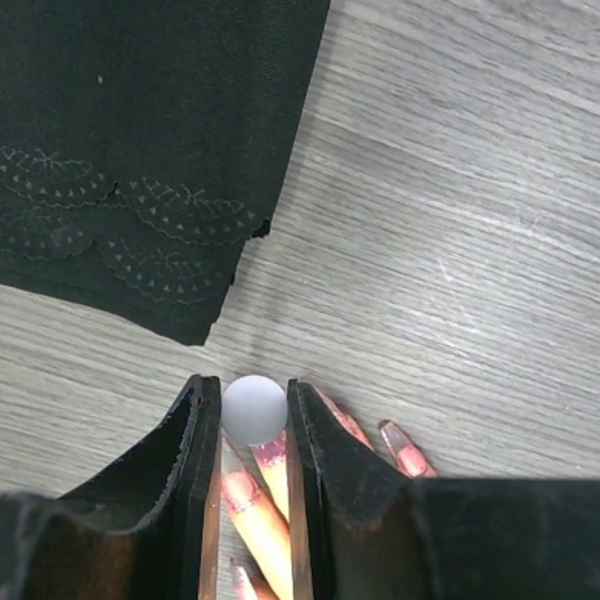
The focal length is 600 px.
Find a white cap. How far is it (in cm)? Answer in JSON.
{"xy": [253, 401], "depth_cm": 15.3}
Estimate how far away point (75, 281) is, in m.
0.162
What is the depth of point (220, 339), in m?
0.186
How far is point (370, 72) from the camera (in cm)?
15.0
